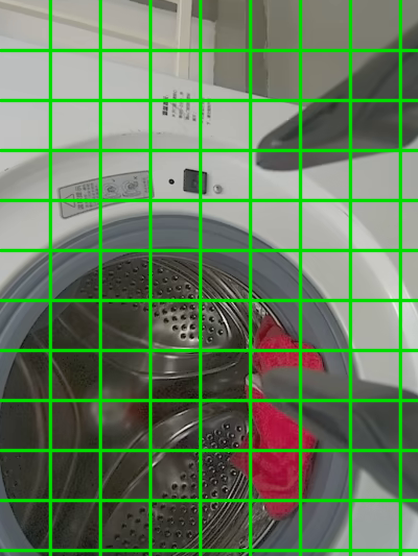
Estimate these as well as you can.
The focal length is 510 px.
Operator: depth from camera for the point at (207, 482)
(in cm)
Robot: 78.5 centimeters
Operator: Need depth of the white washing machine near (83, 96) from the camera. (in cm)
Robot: 42.0 centimeters
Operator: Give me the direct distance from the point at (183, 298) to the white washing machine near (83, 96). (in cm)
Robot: 45.3 centimeters
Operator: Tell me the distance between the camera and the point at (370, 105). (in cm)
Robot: 7.4 centimeters
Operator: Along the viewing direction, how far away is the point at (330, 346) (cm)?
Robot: 47.2 centimeters
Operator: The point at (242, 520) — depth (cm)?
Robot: 76.6 centimeters
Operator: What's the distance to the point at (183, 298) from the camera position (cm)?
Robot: 83.0 centimeters
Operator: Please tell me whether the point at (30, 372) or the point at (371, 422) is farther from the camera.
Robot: The point at (30, 372)
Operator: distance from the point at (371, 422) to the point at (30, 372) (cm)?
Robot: 68.0 centimeters
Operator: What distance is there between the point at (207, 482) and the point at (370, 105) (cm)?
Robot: 78.6 centimeters
